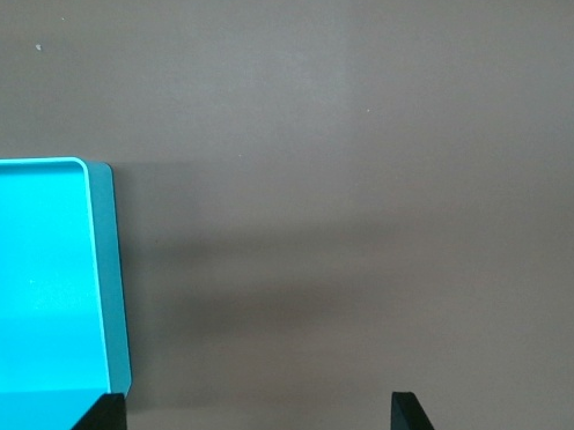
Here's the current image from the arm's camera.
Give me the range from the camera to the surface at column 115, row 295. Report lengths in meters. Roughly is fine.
That's 0.53 meters.
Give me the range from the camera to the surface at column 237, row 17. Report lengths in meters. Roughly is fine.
That's 0.52 meters.
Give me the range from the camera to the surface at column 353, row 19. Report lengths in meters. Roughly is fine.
That's 0.53 meters.
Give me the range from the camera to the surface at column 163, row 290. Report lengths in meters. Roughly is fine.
That's 0.58 meters.
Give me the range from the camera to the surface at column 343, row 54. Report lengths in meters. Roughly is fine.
That's 0.54 meters.
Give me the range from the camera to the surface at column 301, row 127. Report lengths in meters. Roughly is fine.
That's 0.55 meters.
